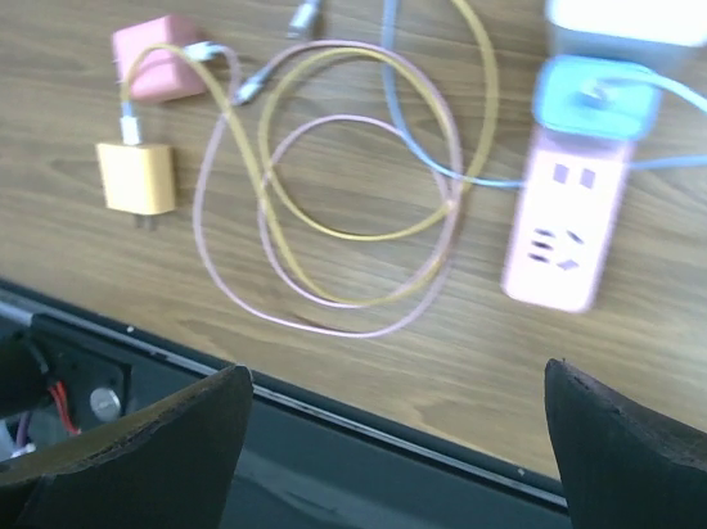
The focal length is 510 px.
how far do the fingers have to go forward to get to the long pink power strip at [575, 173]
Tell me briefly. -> 0.121 m in the pointing direction.
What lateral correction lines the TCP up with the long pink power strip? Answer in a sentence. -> I'd say 0.082 m to the right.
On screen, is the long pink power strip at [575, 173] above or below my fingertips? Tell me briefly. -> The long pink power strip at [575, 173] appears above the fingertips in the image.
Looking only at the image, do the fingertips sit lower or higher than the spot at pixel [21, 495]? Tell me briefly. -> In the image, the fingertips appear higher than the spot at pixel [21, 495].
